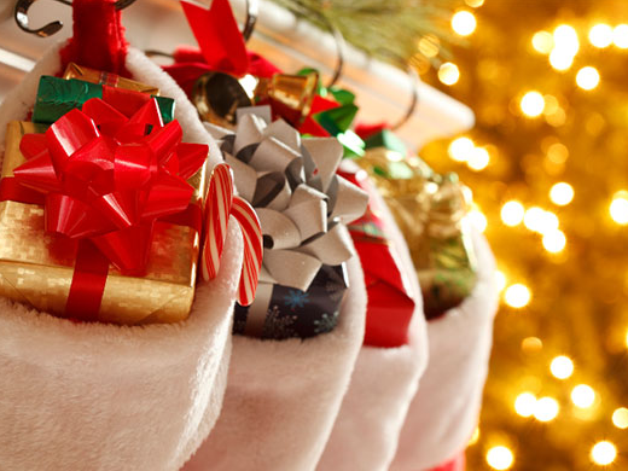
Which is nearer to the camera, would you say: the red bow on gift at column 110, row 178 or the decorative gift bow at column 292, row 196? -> red bow on gift
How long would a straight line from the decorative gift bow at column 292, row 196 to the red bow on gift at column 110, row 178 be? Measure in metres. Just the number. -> 0.146
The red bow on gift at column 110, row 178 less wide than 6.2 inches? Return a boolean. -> true
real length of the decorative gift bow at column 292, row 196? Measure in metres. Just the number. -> 0.096
